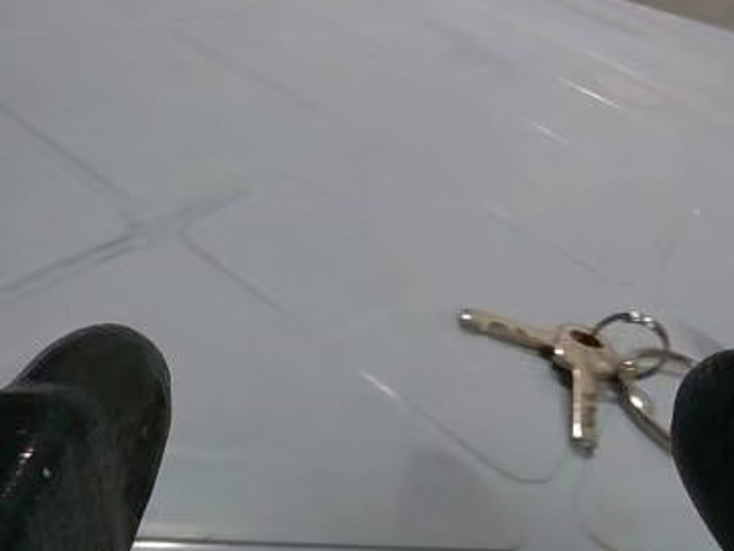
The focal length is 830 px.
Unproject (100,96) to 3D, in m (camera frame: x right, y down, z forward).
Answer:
(-0.085, -0.057, 0.265)

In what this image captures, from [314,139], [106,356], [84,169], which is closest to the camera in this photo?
[106,356]

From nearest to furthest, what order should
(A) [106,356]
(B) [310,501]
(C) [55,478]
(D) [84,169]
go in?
(C) [55,478] < (A) [106,356] < (B) [310,501] < (D) [84,169]

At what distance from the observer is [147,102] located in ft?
0.891

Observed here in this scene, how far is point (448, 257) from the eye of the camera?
0.785 ft

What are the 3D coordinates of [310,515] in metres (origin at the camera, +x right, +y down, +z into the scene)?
(-0.010, 0.041, 0.139)

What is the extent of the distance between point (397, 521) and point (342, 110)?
208 millimetres

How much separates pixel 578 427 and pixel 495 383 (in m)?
0.021

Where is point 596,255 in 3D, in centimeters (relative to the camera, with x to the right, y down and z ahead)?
(7.6, -0.7, 27.4)

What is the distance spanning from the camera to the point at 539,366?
0.670 feet

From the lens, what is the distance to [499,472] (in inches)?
6.47

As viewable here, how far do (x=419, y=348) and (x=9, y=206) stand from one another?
101 millimetres

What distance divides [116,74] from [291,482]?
192 millimetres

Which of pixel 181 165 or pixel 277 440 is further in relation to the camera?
pixel 181 165

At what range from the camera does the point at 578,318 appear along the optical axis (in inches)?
9.07

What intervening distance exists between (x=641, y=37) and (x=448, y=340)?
1.961 ft

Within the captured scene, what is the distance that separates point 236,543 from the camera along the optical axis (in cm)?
12.9

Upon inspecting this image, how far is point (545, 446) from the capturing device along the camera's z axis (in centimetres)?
17.7

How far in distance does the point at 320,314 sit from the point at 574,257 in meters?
0.107

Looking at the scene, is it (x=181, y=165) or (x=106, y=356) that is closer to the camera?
(x=106, y=356)

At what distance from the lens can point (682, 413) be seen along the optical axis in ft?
0.340

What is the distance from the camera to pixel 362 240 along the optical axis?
23.2 cm

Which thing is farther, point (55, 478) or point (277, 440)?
point (277, 440)
